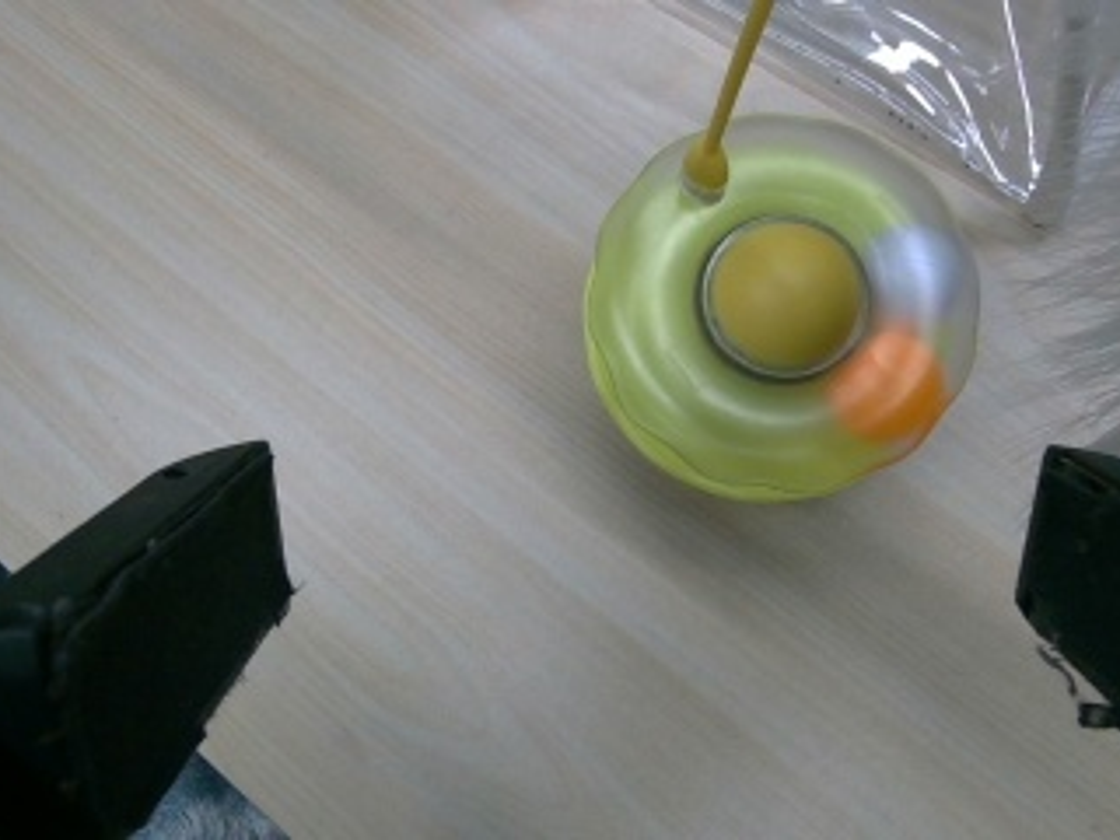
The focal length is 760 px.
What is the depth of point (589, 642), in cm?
21.4
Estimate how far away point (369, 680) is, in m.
0.220
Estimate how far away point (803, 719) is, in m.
0.204
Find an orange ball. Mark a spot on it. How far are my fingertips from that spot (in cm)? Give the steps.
Where the fingertips would meet: at (643, 463), depth ≈ 11.2 cm
Orange ball: at (887, 386), depth ≈ 15.7 cm
Ahead = object depth - fingertip depth = 15.7 - 11.2 = 4.5 cm
Right of the fingertips ≈ 5.4 cm
Down from the fingertips ≈ -1.3 cm
Distance = √(ahead² + right² + down²) = √(4.5² + 5.4² + (-1.3)²) = 7.1 cm
